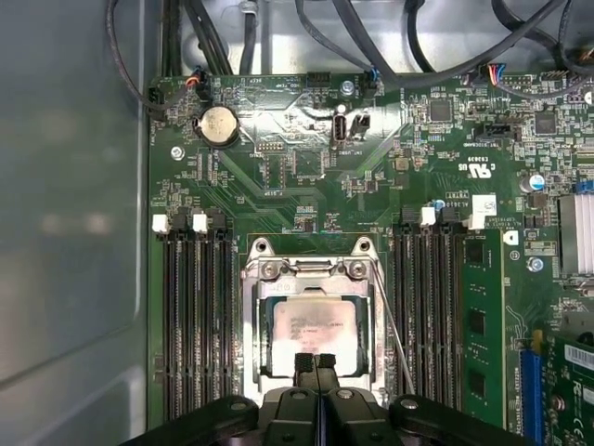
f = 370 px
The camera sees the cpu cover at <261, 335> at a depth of 196 millimetres.
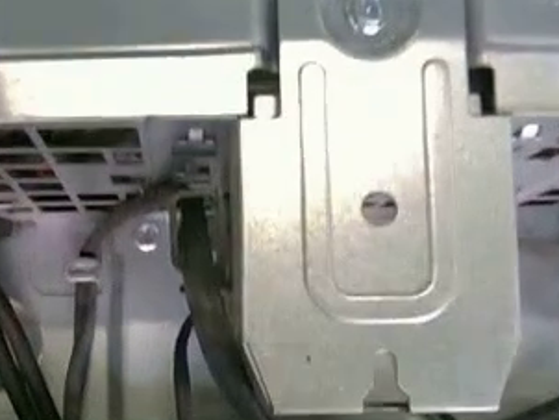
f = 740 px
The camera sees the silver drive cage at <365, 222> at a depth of 134 millimetres.
